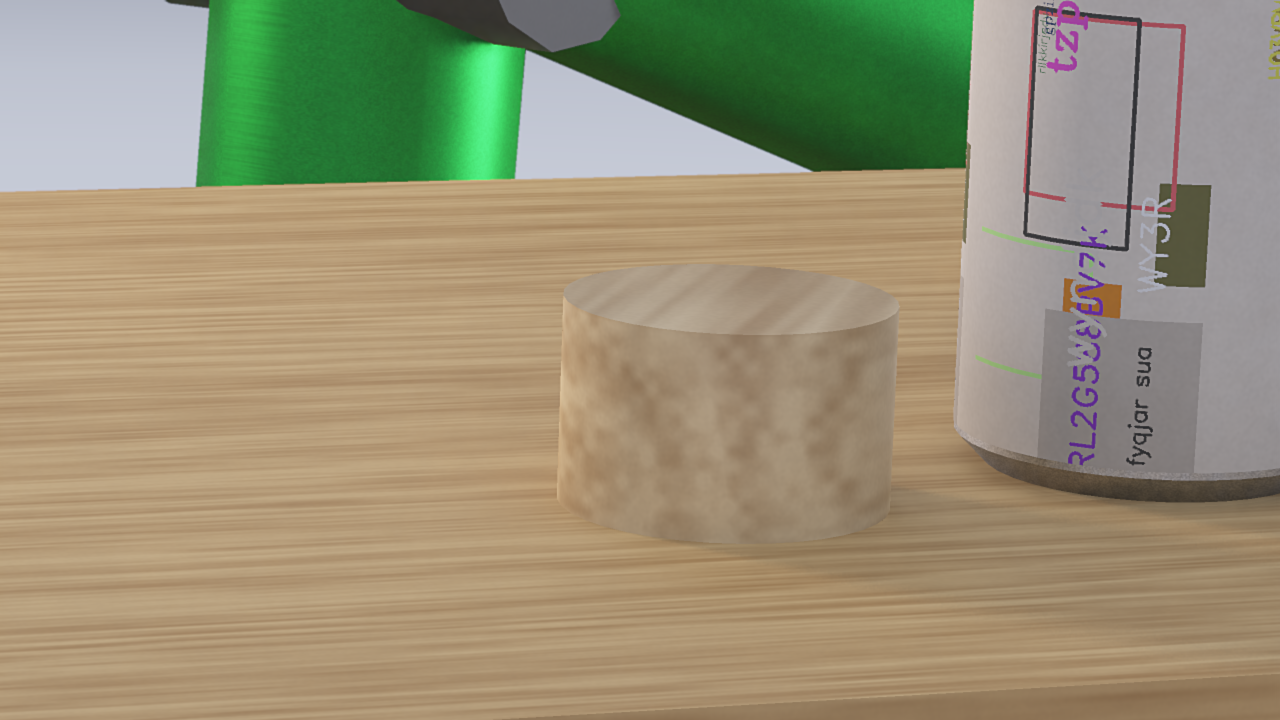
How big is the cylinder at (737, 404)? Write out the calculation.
Physical size ≈ 4.3 cm
Edge pixels: (560, 397), (894, 411)
Apparent size = √((894 - 560)² + (411 - 397)²) = 334 px
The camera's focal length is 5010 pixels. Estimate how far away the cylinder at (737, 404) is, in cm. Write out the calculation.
Distance from the camera = focal length × physical size / apparent size = 5010 × 4.3 / 334 = 64.5 cm
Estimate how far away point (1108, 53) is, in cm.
64.3
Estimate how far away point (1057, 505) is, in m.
0.655
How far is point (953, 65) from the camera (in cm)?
101.4
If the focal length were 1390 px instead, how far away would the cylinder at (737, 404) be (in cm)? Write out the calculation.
Distance from the camera = focal length × physical size / apparent size = 1390 × 4.3 / 334 = 17.9 cm
